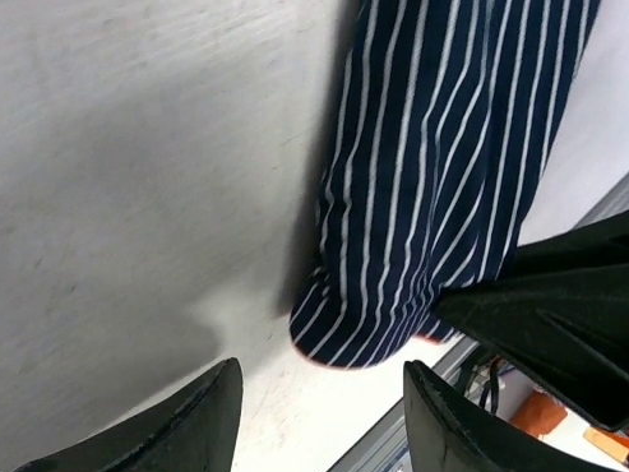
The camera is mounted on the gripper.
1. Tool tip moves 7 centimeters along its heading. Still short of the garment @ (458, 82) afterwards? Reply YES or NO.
NO
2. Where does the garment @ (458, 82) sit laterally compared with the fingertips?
right 3.5 centimeters
